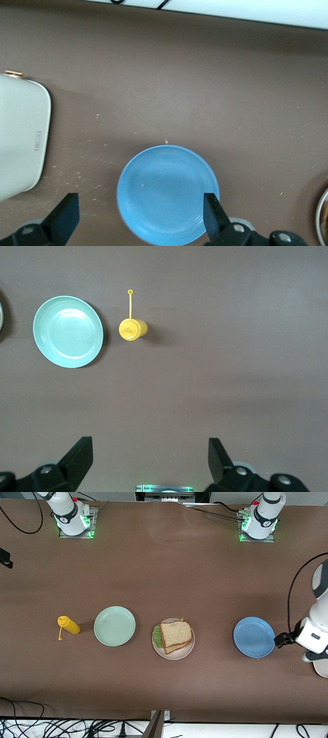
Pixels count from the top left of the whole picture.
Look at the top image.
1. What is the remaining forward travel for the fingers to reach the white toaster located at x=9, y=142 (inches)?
Looks like 6.8 inches.
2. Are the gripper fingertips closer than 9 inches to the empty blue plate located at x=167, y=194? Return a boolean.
false
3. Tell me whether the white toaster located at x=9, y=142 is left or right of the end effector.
I'm going with left.
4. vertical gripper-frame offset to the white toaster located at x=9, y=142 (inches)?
That's 0.3 inches up, gripper frame.
